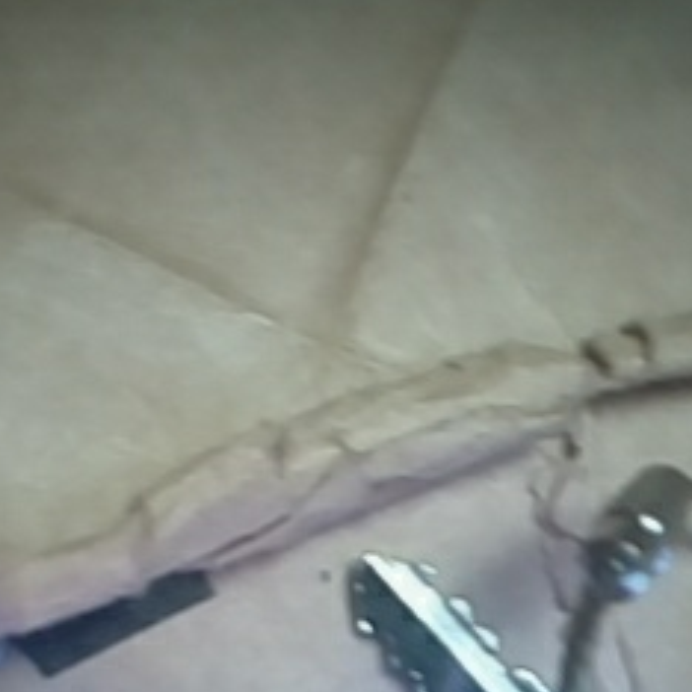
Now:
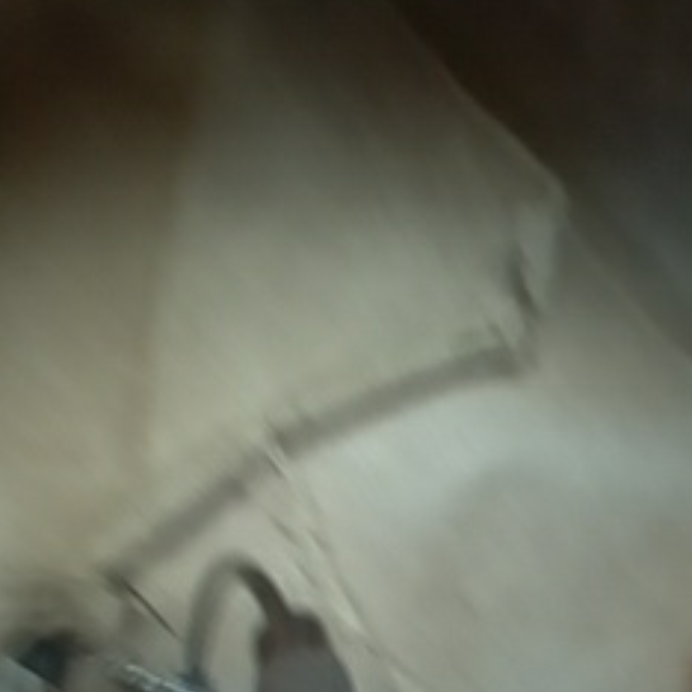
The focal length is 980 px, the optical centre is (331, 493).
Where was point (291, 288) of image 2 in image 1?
[657, 145]
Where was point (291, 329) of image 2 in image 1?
[646, 211]
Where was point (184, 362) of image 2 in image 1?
[460, 198]
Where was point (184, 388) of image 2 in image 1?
[450, 243]
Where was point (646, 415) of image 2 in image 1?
out of view
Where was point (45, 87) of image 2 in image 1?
out of view
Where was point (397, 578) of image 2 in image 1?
out of view
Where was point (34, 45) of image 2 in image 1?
out of view
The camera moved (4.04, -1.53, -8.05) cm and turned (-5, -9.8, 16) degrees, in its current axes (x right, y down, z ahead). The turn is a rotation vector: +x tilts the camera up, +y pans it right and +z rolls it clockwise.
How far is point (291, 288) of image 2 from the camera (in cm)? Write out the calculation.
Match in image 1: (657, 145)
Lens distortion: small
With the camera's turn undone = (657, 145) rotated by (5, 9.8, -16) degrees = (735, -93)
Parallax in x = 735 - 291 = 444 px
Pixels from centre = 735 - 331 = 404 px
Depth = (focal length · move right - pixels from centre · move ahead) / parallax = (980 · 4.04 - 404 · (-8.05)) / 444 = (3959.2 - (-3252.2)) / 444 = 7211.4 / 444 = 16.2 cm
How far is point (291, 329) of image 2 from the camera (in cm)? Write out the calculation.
Match in image 1: (646, 211)
Lens distortion: small
With the camera's turn undone = (646, 211) rotated by (5, 9.8, -16) degrees = (741, -16)
Parallax in x = 741 - 291 = 450 px
Pixels from centre = 741 - 331 = 410 px
Depth = (focal length · move right - pixels from centre · move ahead) / parallax = (980 · 4.04 - 410 · (-8.05)) / 450 = (3959.2 - (-3300.5)) / 450 = 7259.7 / 450 = 16.1 cm
